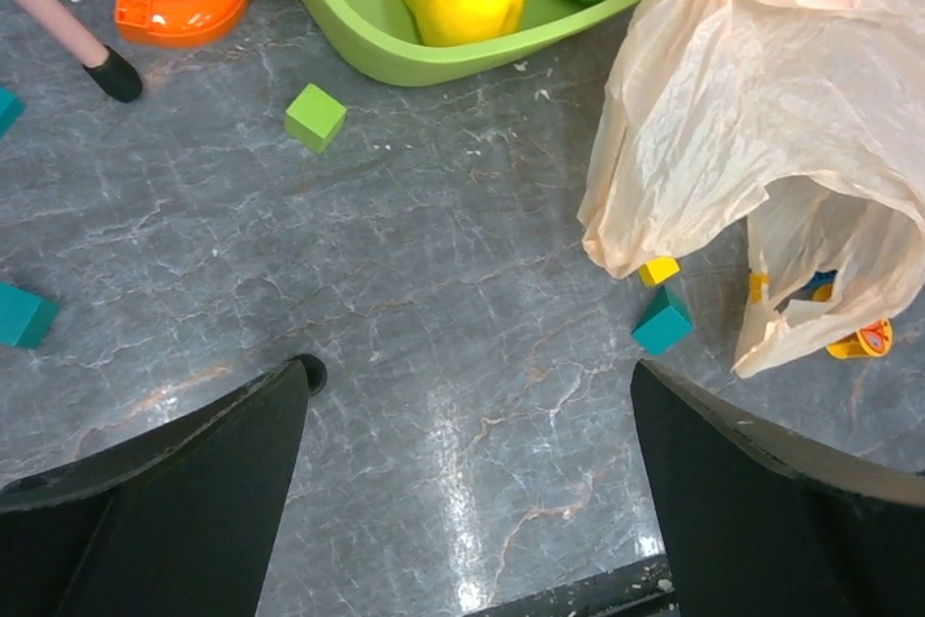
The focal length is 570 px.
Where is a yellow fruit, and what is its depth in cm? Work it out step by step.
Pixel: (461, 17)
Endpoints: (415, 18), (519, 18)
Size in the image = 519 - 415 = 104 px
Real size ≈ 6.2 cm
Depth = focal length * real size / size in the image = 570 * 6.2 / 104 = 34.0 cm
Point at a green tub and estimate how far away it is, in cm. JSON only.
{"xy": [380, 50], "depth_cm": 27.9}
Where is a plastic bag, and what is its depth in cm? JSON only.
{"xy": [810, 114], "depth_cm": 32.0}
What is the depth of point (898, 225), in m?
0.358
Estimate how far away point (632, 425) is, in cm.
39.1
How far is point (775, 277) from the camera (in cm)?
42.5
